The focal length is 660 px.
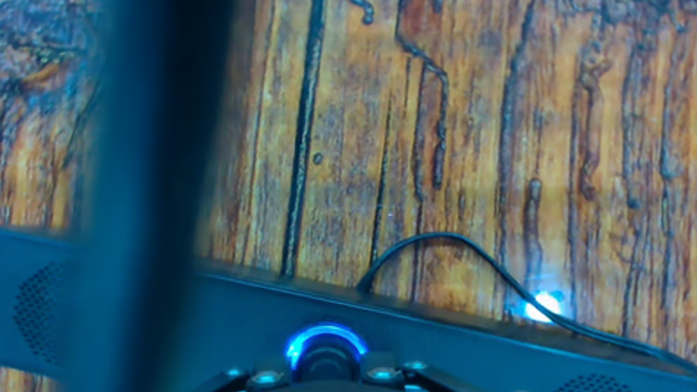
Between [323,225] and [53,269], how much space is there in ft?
0.431

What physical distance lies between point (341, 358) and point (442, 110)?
145mm

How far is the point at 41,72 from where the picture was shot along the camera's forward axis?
13.73 inches

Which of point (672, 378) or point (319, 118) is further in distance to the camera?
point (319, 118)

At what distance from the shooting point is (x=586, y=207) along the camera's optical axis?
0.348 meters

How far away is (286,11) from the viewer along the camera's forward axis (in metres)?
0.350

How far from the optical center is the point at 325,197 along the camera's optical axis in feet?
1.139

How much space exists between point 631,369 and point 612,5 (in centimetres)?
18.7

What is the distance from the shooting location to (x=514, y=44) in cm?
35.1

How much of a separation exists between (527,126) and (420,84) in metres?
0.060

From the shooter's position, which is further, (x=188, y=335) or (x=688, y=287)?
(x=688, y=287)

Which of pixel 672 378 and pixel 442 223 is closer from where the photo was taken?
pixel 672 378

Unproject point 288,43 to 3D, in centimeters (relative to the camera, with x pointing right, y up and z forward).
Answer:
(-3.2, 8.1, 35.0)

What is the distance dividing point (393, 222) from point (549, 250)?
0.267 ft

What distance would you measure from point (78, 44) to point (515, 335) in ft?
0.868

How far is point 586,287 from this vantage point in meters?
0.347

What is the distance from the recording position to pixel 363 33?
1.150ft

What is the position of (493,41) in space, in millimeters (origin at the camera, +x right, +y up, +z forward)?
(76, 81, 351)

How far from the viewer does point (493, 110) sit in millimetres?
350

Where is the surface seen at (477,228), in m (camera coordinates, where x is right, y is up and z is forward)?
(0.067, -0.017, 0.347)

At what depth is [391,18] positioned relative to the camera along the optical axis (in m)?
0.351
